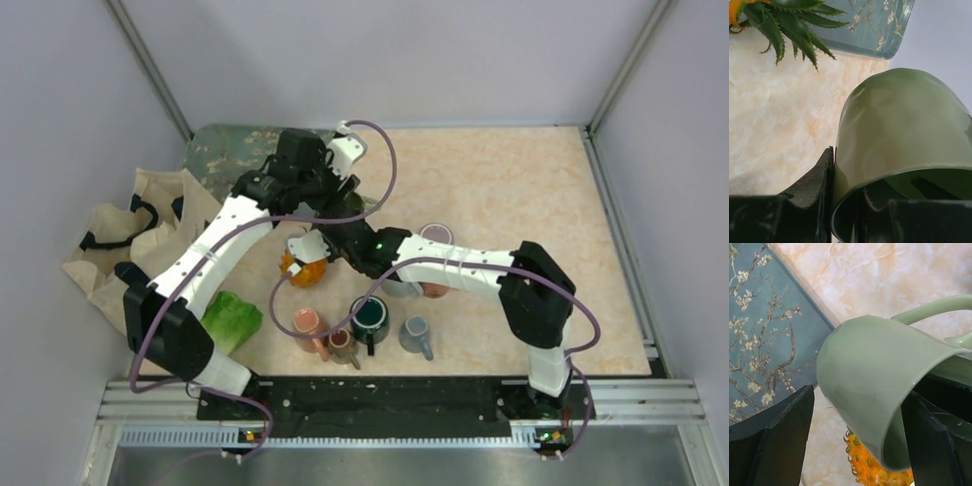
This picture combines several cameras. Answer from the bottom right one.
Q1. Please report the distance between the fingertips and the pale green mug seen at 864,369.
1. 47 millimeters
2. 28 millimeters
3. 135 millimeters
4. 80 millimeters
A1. 2

